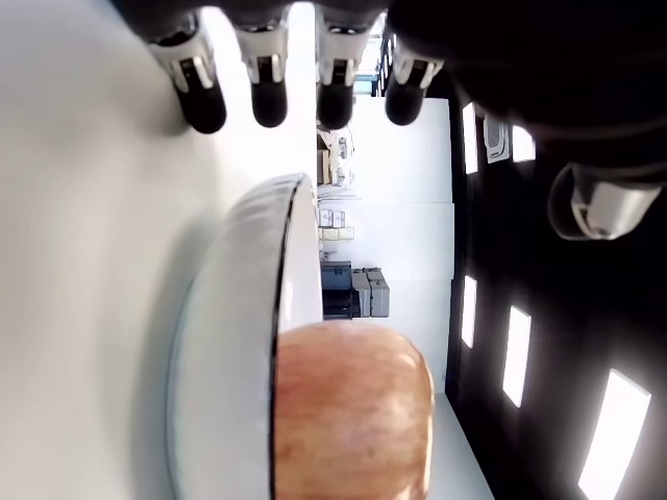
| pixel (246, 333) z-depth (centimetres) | 9 |
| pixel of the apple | (348, 413) |
